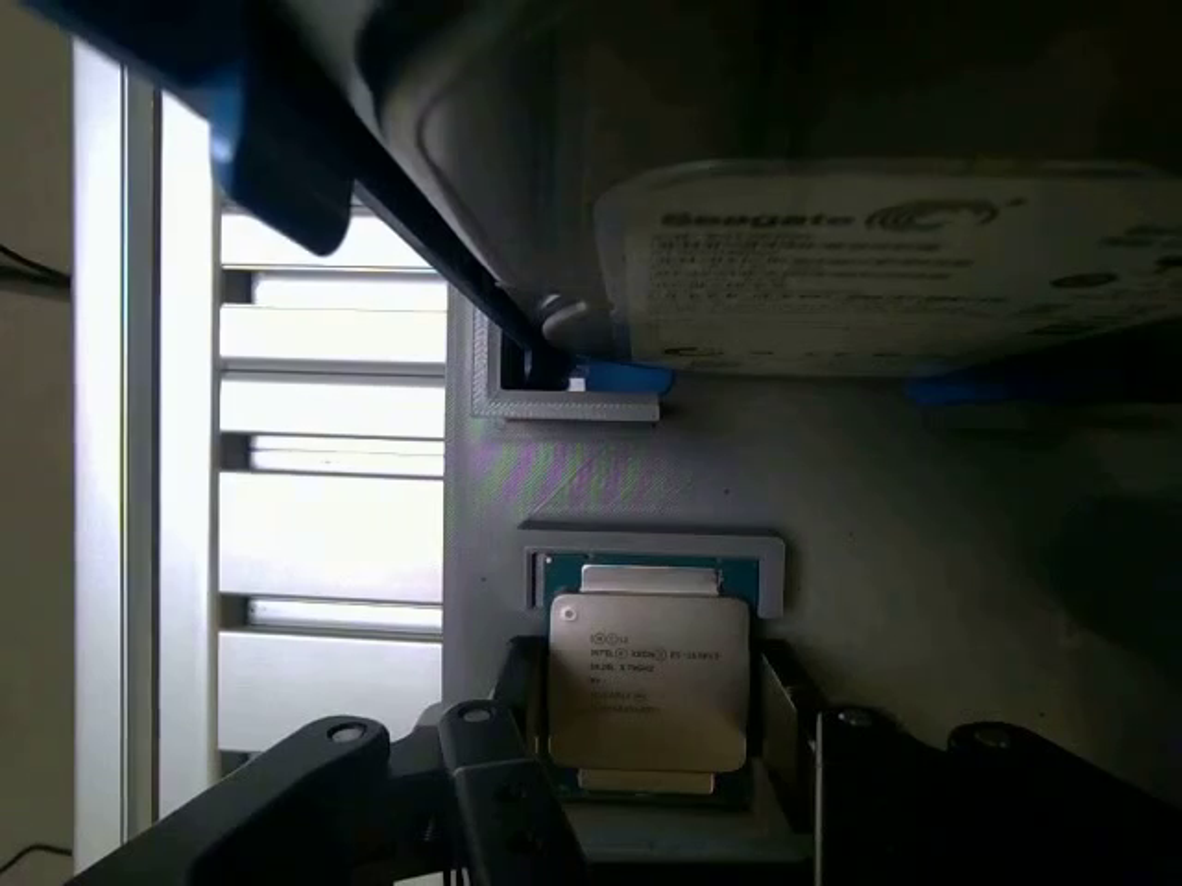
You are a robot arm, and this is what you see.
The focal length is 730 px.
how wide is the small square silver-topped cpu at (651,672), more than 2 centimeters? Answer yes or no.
yes

